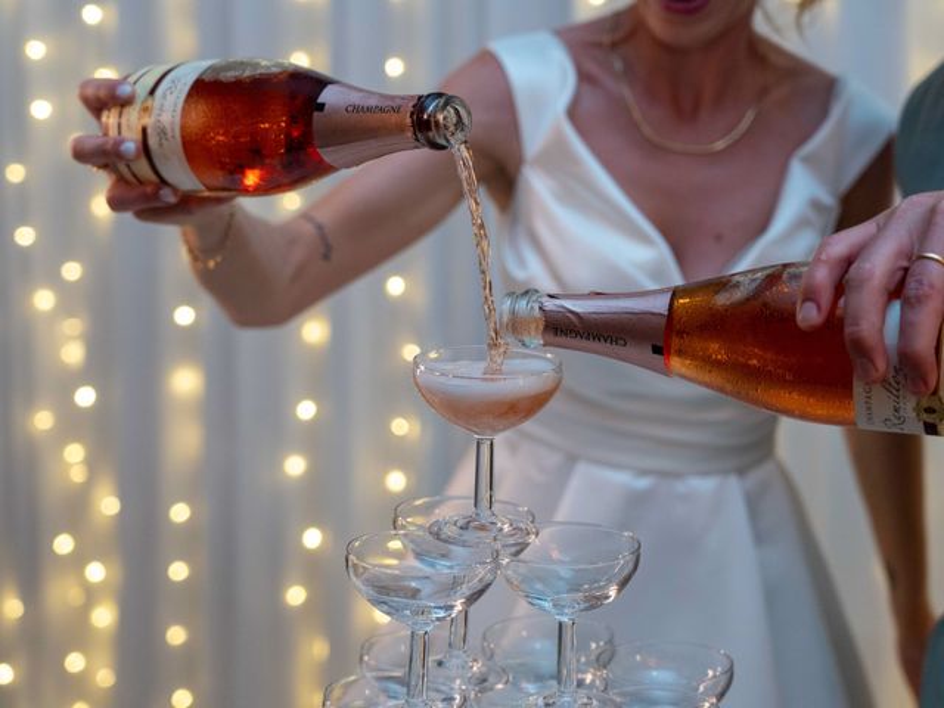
Checking: how far is the second champagne bottle at column 267, row 124 from my camera right now?
1. 130 cm
2. 62 cm
Answer: 1. 130 cm
how far away is the gold necklace at column 665, row 140 from the camera in this shot
1. 271 cm
2. 173 cm
3. 427 cm
Answer: 2. 173 cm
Which of the surface at column 24, row 33 and the rose champagne bottle at column 732, row 347 is the camera farther from?
1. the surface at column 24, row 33
2. the rose champagne bottle at column 732, row 347
Answer: 1. the surface at column 24, row 33
What's the straight distance from the rose champagne bottle at column 732, row 347 over to the gold necklace at column 665, row 140?
1. 64 cm
2. 30 cm
Answer: 1. 64 cm
Work out how far the champagne coupe at column 484, row 419 is from the camera's viewpoint.
1. 214 cm
2. 107 cm
3. 54 cm
Answer: 2. 107 cm
What's the camera's distance to the surface at column 592, row 508?
1. 99 cm
2. 161 cm
3. 37 cm
4. 60 cm
Answer: 2. 161 cm
Not the pixel distance, the real one: how far is the second champagne bottle at column 267, row 124 from the champagne coupe at column 484, row 419?
1. 73 cm
2. 49 cm
3. 33 cm
Answer: 3. 33 cm
